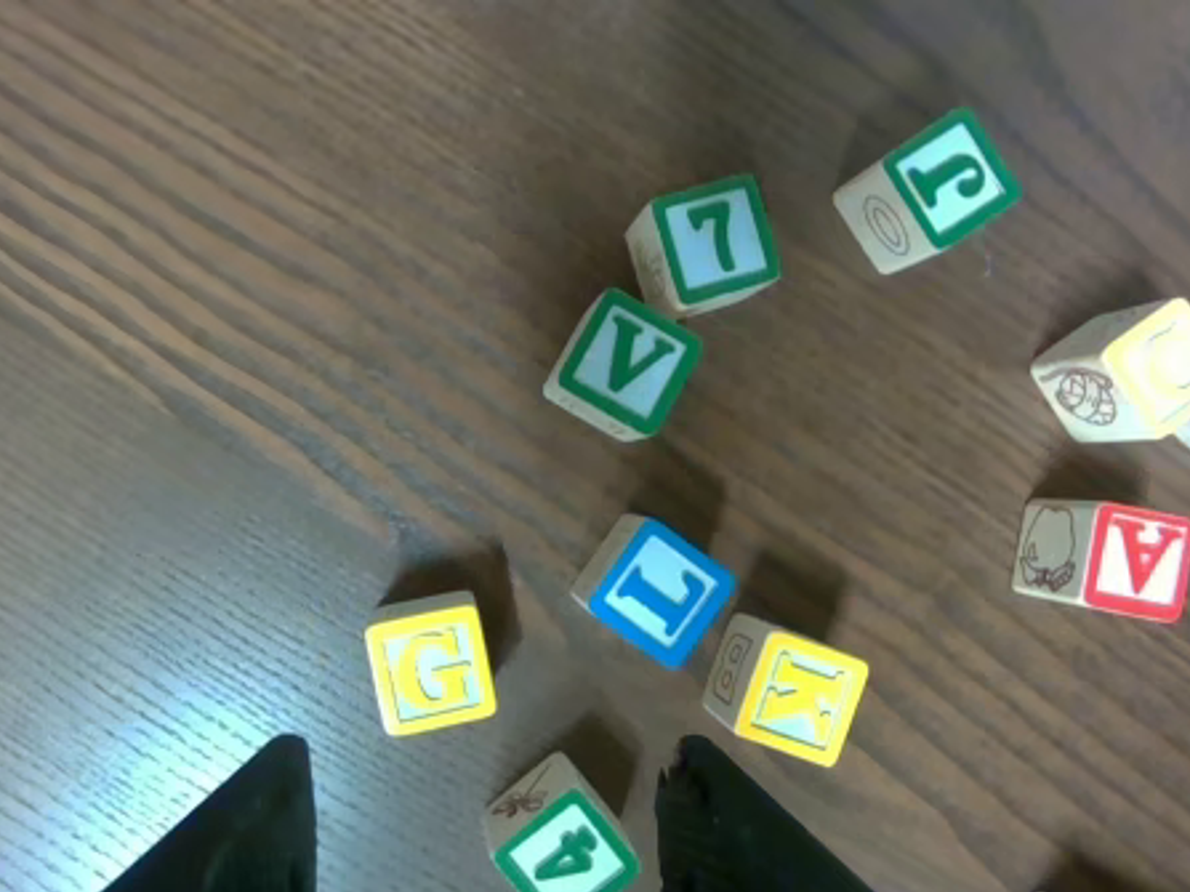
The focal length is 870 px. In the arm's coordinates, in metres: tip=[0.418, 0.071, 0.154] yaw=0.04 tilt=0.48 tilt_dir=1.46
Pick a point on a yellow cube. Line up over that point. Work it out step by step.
Yellow cube: at (435, 690)
Where the gripper would land: (437, 621)
Error right in the image ≈ -0.001 m
Error up in the image ≈ -0.018 m
Image right, in the arm's axes = (cos(yaw), sin(yaw)) = (cos(0.04), sin(0.04)) = (0.999, 0.040)
Image up, in the arm's axes = (-sin(yaw), cos(yaw)) = (-0.040, 0.999)
Move = error right · image right + error up · image up = -0.001 · (0.999, 0.040) + (-0.018) · (-0.040, 0.999) = (0.000, -0.018) m
Goal = tip + move = (0.418, 0.071) + (0.000, -0.018) = (0.418, 0.053) m
Distance to move = √(0.000² + (-0.018)²) = 0.018 m
Lined up to begin with (within 0.02 m)? 0.018 < 0.02, so yes
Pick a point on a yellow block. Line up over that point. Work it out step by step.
Yellow block: at (807, 680)
Where the gripper would land: (437, 621)
Error right in the image ≈ 0.099 m
Error up in the image ≈ -0.016 m
Image right, in the arm's axes = (cos(yaw), sin(yaw)) = (cos(0.04), sin(0.04)) = (0.999, 0.040)
Image up, in the arm's axes = (-sin(yaw), cos(yaw)) = (-0.040, 0.999)
Move = error right · image right + error up · image up = 0.099 · (0.999, 0.040) + (-0.016) · (-0.040, 0.999) = (0.100, -0.012) m
Goal = tip + move = (0.418, 0.071) + (0.100, -0.012) = (0.518, 0.059) m
Distance to move = √(0.100² + (-0.012)²) = 0.101 m
Lined up to begin with (within 0.02 m)? 0.101 ≥ 0.02, so no
